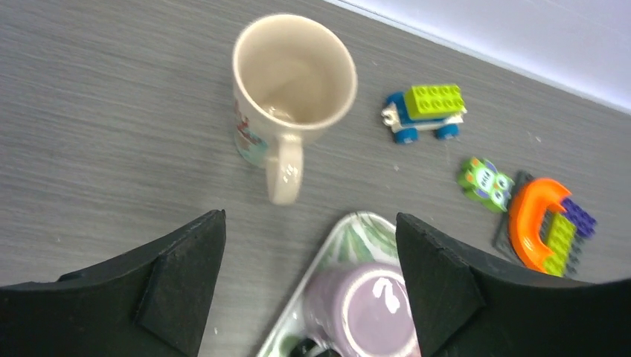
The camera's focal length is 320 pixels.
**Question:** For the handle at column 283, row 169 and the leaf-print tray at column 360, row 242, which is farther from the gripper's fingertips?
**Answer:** The leaf-print tray.

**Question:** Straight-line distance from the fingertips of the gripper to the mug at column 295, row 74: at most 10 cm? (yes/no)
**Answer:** No.

